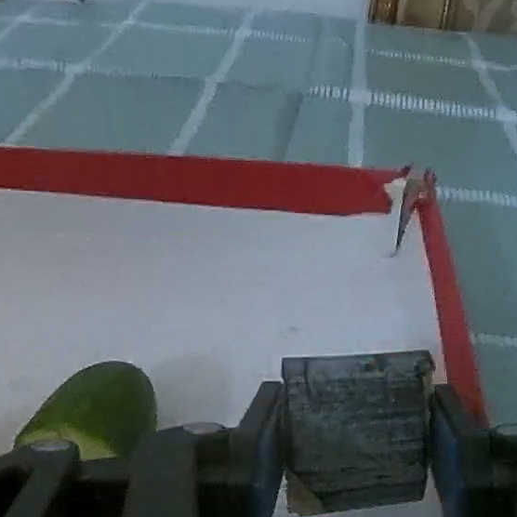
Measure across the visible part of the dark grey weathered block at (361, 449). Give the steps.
Real span ≈ 2.9 cm
Edges: (355, 355), (365, 508)
Apparent span = √((365 − 355)² + (508 − 355)²) = 153 px
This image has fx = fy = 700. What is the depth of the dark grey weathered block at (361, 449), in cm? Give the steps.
Depth = focal length × real span ÷ apparent span = 700 × 2.9 ÷ 153 = 13.3 cm
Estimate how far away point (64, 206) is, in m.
0.250
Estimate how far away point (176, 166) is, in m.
0.252
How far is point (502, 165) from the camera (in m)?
0.361
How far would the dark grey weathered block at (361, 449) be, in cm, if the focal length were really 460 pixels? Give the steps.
Depth = focal length × real span ÷ apparent span = 460 × 2.9 ÷ 153 = 8.7 cm
